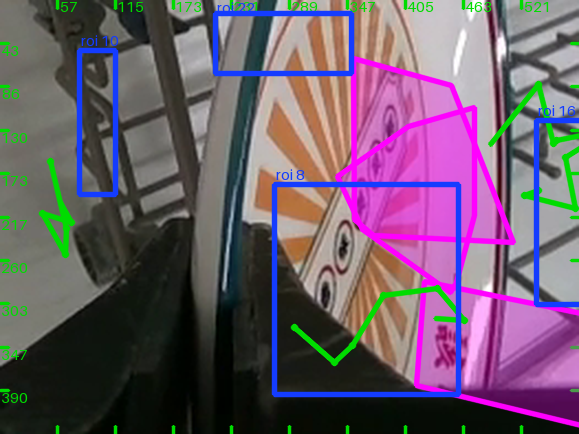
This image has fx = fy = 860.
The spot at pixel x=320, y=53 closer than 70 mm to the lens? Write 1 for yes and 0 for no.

0

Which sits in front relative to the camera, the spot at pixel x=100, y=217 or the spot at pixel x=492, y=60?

the spot at pixel x=492, y=60

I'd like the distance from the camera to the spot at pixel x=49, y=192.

approx. 341 mm

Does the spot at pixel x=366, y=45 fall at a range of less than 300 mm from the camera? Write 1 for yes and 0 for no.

1

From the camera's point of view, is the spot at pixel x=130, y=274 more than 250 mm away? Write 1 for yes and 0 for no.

0

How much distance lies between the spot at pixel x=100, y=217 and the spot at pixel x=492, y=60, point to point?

approx. 172 mm

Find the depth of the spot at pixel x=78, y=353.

approx. 88 mm

